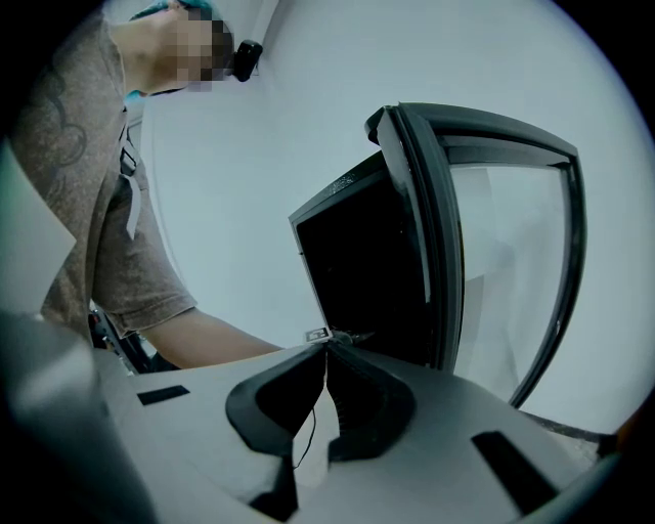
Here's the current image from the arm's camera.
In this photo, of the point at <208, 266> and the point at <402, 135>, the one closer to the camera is the point at <402, 135>.
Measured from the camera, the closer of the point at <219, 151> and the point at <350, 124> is the point at <350, 124>.
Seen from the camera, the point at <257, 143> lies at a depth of 87.7 cm.
